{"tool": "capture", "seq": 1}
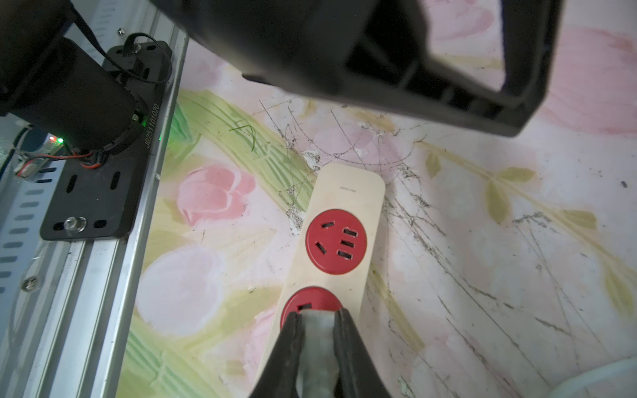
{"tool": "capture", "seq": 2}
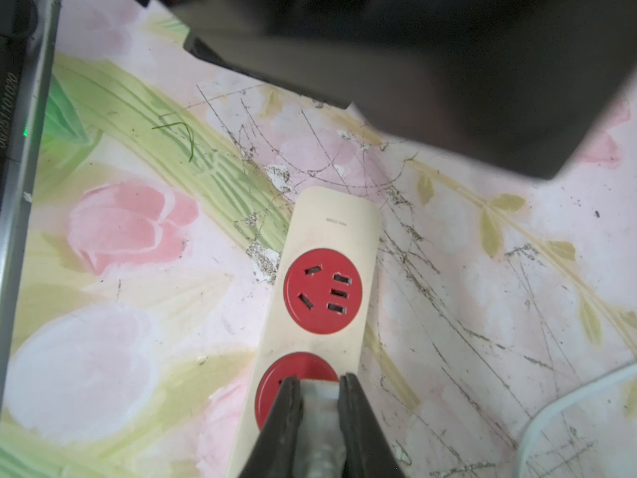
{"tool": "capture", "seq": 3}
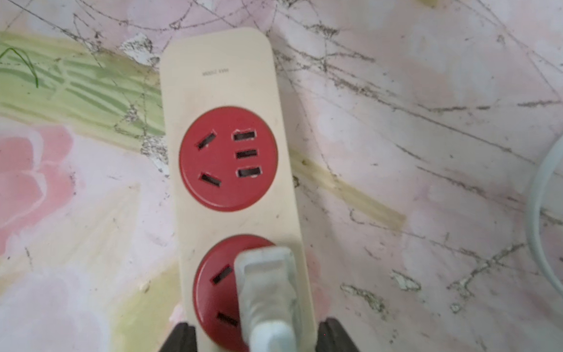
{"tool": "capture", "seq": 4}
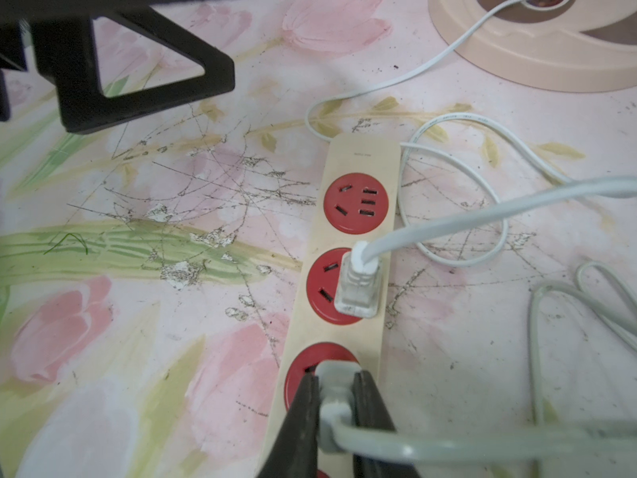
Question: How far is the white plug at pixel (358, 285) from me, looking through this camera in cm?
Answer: Approximately 10.4 cm.

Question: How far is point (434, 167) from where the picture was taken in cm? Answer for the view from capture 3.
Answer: 15.2 cm.

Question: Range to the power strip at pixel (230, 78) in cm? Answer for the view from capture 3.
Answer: 12.3 cm from the camera.

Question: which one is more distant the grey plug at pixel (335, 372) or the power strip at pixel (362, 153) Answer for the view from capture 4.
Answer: That would be the power strip.

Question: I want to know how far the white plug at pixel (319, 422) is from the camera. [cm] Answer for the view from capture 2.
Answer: 7.4 cm or so.

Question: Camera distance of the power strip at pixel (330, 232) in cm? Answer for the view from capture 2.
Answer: It's roughly 13.2 cm from the lens.

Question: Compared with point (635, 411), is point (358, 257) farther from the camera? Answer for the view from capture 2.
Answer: No

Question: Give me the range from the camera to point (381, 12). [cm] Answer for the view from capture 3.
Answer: Roughly 15.8 cm from the viewpoint.

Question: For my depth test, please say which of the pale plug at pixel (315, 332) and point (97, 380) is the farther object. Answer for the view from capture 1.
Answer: Point (97, 380) is more distant.

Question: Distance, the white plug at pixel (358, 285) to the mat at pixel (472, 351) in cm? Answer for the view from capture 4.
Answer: About 8.8 cm apart.

